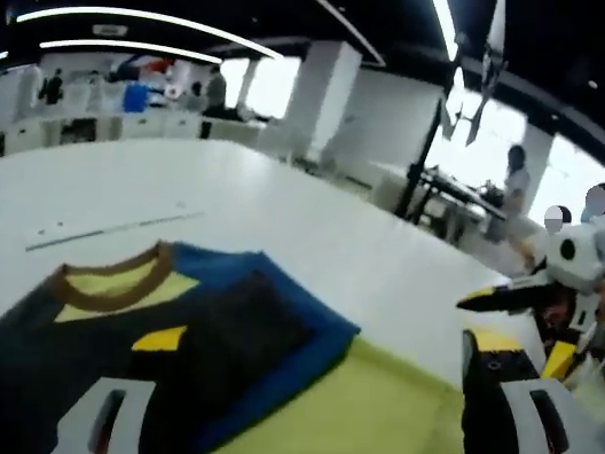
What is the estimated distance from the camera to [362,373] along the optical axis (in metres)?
0.166

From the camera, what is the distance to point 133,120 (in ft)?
4.911

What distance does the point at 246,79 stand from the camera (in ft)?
17.051

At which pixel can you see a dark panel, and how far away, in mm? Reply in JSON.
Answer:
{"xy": [236, 328], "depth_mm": 177}

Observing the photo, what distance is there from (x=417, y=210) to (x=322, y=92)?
298.9 cm

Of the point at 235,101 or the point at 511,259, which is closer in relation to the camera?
the point at 511,259

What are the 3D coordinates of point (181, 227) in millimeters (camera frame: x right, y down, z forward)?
(-163, 0, 300)

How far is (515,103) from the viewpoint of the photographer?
2568 mm

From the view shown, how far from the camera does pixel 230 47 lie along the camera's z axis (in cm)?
461.9

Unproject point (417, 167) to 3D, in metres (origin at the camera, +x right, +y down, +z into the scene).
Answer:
(0.402, -0.211, 0.774)

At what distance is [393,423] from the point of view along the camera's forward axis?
4.86 inches

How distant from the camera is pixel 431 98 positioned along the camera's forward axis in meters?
3.657

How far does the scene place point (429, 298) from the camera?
0.975 ft

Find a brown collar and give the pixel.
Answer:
(110, 282)

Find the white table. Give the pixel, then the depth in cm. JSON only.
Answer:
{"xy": [122, 185], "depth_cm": 35.4}

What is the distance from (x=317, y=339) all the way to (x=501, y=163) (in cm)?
451.5

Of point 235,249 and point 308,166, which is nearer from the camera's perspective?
point 235,249

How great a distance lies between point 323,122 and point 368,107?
114.6cm

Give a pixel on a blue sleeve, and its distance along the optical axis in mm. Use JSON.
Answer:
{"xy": [297, 355], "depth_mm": 165}

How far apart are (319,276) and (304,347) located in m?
0.122
